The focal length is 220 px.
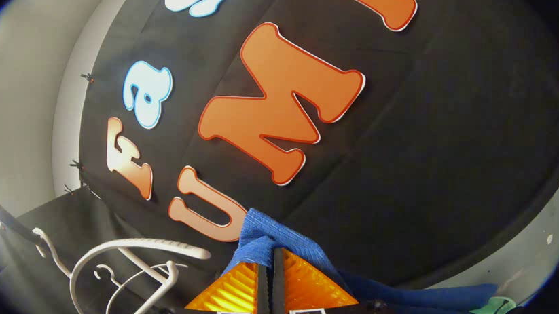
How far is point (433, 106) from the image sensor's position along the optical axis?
0.394 metres

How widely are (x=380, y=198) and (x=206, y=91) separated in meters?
0.544

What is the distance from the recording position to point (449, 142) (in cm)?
40.5

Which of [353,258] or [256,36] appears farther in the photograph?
[353,258]

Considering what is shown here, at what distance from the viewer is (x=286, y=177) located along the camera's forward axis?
0.537 m

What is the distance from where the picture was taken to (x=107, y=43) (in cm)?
56.8

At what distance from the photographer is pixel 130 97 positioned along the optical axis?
0.601 metres

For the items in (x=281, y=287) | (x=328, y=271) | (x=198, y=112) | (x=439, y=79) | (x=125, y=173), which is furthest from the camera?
(x=125, y=173)

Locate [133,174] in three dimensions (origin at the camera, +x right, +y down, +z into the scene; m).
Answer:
(-0.549, 0.077, 0.686)

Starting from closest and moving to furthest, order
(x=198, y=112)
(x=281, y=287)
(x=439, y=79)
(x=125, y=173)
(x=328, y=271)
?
1. (x=281, y=287)
2. (x=328, y=271)
3. (x=439, y=79)
4. (x=198, y=112)
5. (x=125, y=173)

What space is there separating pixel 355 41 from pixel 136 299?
1436mm

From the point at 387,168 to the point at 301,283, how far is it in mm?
451

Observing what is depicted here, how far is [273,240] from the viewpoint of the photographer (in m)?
0.146

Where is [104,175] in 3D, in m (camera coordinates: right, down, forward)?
(-0.761, 0.096, 0.720)

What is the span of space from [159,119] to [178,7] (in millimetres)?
418

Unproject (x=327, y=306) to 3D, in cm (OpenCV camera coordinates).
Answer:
(2.3, 7.6, 7.4)

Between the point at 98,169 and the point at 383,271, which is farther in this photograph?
the point at 98,169

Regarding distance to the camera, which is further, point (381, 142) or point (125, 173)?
point (125, 173)

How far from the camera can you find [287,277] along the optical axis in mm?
101

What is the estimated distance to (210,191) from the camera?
0.608 meters

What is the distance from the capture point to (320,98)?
1.503 feet

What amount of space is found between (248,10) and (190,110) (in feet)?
1.138

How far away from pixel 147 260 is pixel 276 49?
0.974 m
